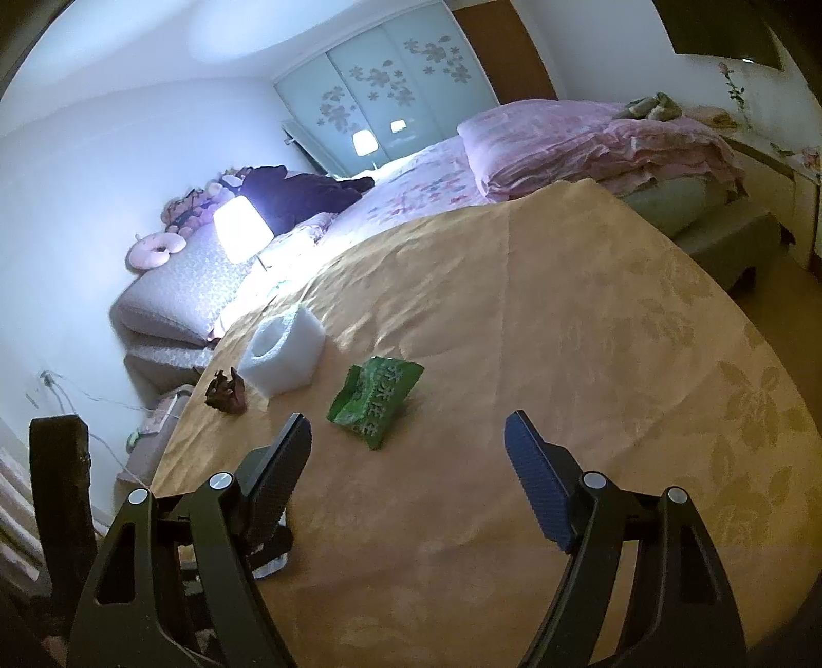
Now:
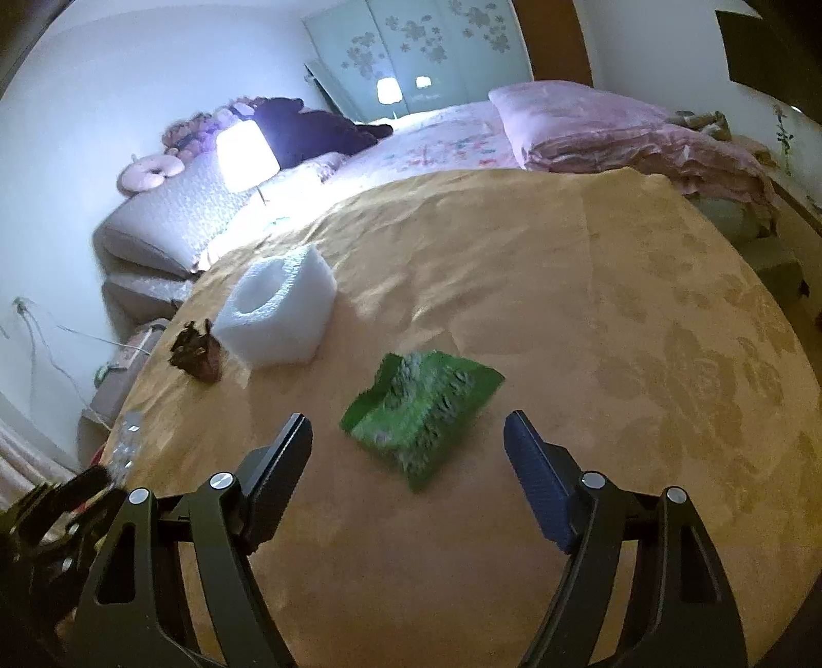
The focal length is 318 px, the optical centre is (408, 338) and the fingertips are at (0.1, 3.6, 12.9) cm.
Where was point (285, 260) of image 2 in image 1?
[283, 316]
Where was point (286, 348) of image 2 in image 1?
[291, 377]
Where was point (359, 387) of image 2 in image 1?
[337, 390]
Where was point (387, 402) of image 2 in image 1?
[355, 397]
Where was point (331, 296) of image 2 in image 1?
[320, 339]
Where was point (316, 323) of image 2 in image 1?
[310, 358]
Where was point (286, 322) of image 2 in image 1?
[289, 358]
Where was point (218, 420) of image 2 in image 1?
[246, 436]
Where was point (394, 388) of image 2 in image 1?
[358, 387]
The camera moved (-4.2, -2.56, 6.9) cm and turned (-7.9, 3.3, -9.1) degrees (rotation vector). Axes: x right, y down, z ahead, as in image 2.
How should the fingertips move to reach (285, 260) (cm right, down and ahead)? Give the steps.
Match in image 1: (283, 316)
Lens distortion: small
Without the rotation = (283, 316) rotated by (7.9, -3.3, 9.1) degrees = (267, 248)
Disparity in x = 267 - 285 = -18 px
Pixels from centre = 267 - 408 = -141 px
Depth = (focal length × move right - pixels from centre × move ahead) / disparity = (318 × (-4.2) - (-141) × 6.9) / (-18) = (-1335.6 - (-972.9)) / (-18) = -362.7 / (-18) = 20.1 cm
Right of the camera ≈ -8.5 cm
Down from the camera ≈ -5.3 cm
From the fingertips = (right, down, depth) - fingertips = (-8.5, -5.3, 20.1) - (0.1, 3.6, 12.9) = (-8.6, -8.9, 7.2) cm
Would closing now pinch that exact spot? no
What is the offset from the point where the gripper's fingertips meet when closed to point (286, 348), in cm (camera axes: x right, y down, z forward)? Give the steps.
Match in image 1: (291, 377)
Lens distortion: small
Without the rotation = (291, 377) rotated by (7.9, -3.3, 9.1) degrees = (269, 313)
Disparity in y = 313 - 348 = -35 px
Pixels from centre = 313 - 338 = -25 px
Depth = (focal length × move down - pixels from centre × move ahead) / disparity = (318 × (-2.56) - (-25) × 6.9) / (-35) = (-814.08 - (-172.5)) / (-35) = -641.58 / (-35) = 18.3 cm
Right of the camera ≈ -7.4 cm
Down from the camera ≈ 0.6 cm
From the fingertips = (right, down, depth) - fingertips = (-7.4, 0.6, 18.3) - (0.1, 3.6, 12.9) = (-7.5, -3.0, 5.4) cm
Would closing now pinch that exact spot? no
